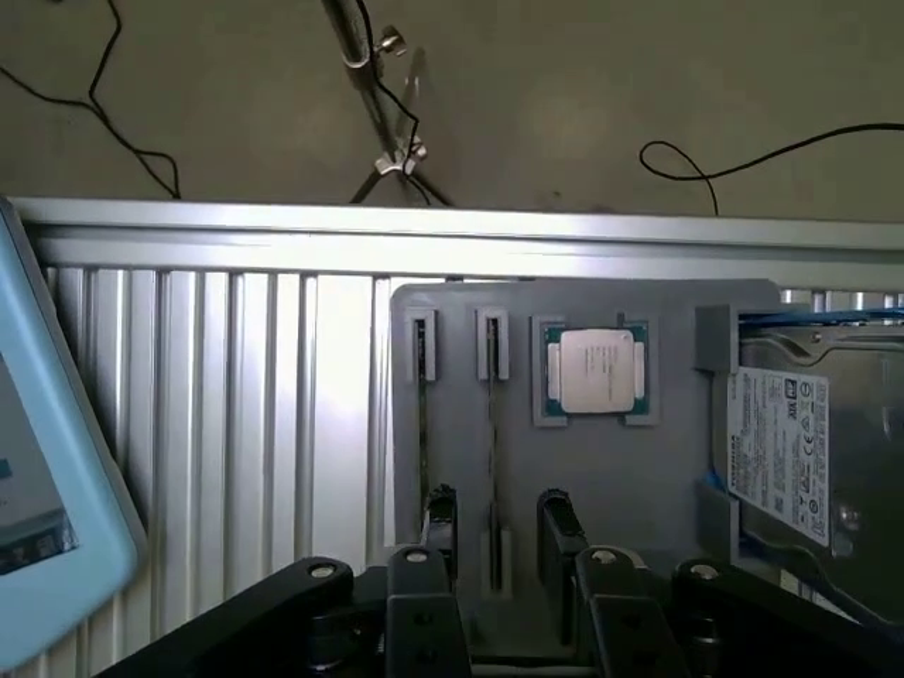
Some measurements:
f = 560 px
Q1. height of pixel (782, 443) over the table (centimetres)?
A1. about 8.0 cm

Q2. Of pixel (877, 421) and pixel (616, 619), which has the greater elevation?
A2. pixel (616, 619)

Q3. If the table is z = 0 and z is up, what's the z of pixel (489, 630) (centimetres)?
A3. about 1.8 cm

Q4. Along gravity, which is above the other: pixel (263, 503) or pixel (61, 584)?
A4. pixel (61, 584)

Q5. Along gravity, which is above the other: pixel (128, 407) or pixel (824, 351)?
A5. pixel (824, 351)

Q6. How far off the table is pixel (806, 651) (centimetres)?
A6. about 22.3 cm

